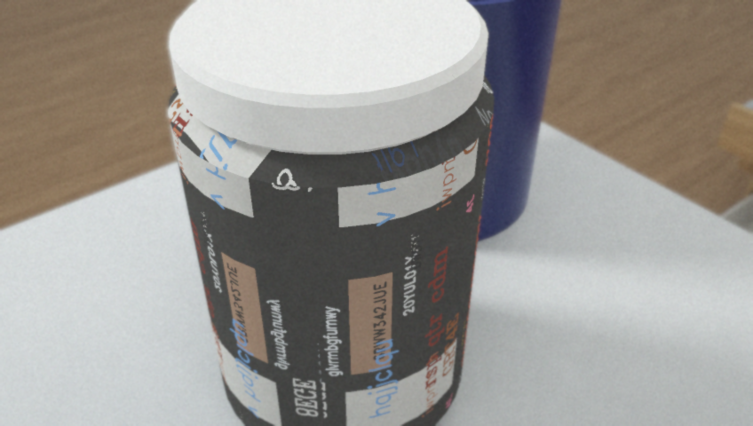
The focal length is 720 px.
<question>Which one is more distant from the lens: the jar at (334, 200) or the spot at (261, 406)?</question>
<answer>the spot at (261, 406)</answer>
<question>Where along the depth axis is the spot at (467, 67), counting from the camera? Report lengths in cm.</question>
<answer>~16.2 centimetres</answer>
<question>Straight-line distance, the spot at (288, 210) to the spot at (322, 51)? Report lengths in cm.</question>
<answer>~3.7 centimetres</answer>
<question>Length of the straight line joining the spot at (215, 305) and the jar at (334, 200)? Report lengths in cm.</question>
<answer>~6.5 centimetres</answer>
<question>Not the pixel distance, the real one: how far is the spot at (165, 6) from the spot at (467, 67)? Report lengths in cm.</question>
<answer>~217.6 centimetres</answer>
